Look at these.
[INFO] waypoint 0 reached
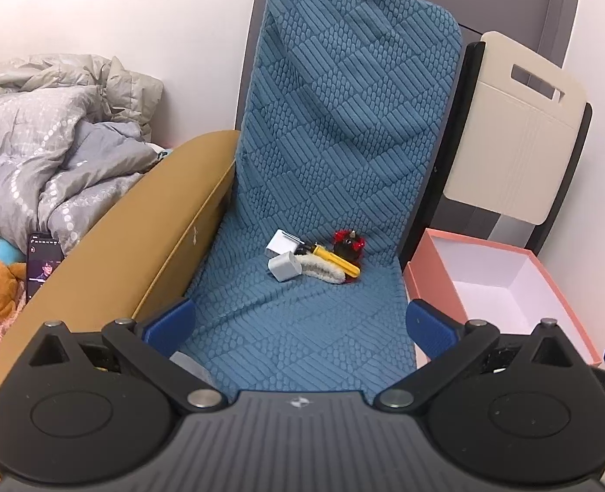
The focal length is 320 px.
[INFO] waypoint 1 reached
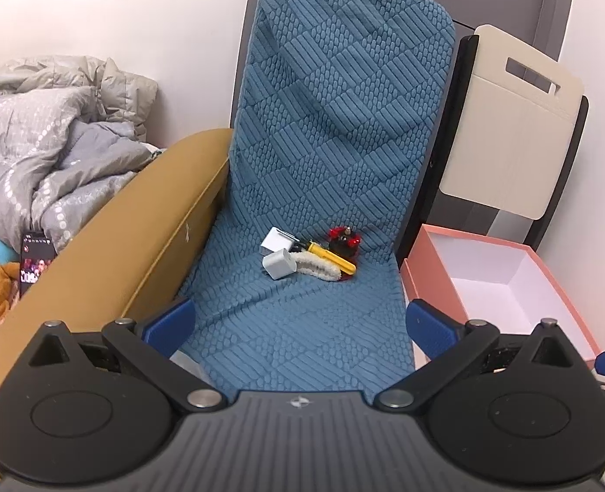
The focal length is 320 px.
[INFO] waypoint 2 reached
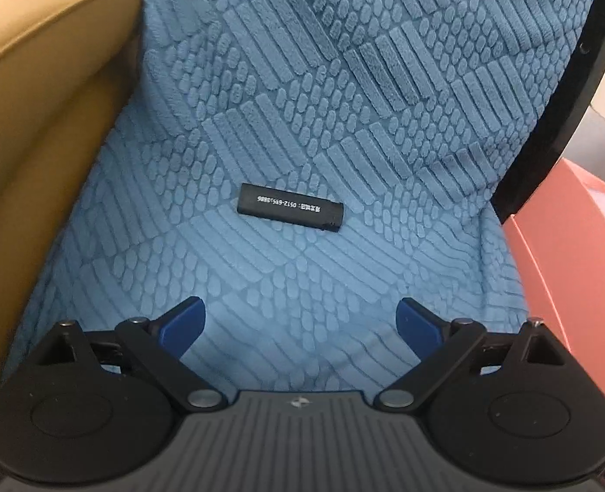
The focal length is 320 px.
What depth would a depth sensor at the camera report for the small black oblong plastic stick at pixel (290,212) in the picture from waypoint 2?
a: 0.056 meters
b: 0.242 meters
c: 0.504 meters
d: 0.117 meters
b: 0.242 meters
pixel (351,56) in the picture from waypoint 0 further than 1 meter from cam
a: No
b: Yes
a: No
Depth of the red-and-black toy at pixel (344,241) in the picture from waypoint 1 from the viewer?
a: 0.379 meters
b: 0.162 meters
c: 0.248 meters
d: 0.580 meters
d: 0.580 meters
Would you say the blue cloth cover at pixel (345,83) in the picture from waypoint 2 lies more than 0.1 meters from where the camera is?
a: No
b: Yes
b: Yes
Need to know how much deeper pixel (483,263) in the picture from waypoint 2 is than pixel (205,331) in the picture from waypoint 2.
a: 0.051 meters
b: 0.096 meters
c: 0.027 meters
b: 0.096 meters
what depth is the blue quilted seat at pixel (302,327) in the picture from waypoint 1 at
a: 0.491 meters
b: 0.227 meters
a: 0.491 meters
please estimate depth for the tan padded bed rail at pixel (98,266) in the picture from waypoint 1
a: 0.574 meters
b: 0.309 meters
b: 0.309 meters
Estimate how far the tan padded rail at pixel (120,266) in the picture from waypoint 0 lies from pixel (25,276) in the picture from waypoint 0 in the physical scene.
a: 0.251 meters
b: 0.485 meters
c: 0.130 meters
a: 0.251 meters
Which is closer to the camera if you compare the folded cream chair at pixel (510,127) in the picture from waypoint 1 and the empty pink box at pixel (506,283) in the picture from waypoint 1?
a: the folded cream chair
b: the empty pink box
a: the folded cream chair
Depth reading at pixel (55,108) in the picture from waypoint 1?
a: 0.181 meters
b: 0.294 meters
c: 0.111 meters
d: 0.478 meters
d: 0.478 meters
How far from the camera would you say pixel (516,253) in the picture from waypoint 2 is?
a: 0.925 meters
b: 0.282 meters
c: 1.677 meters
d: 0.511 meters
b: 0.282 meters
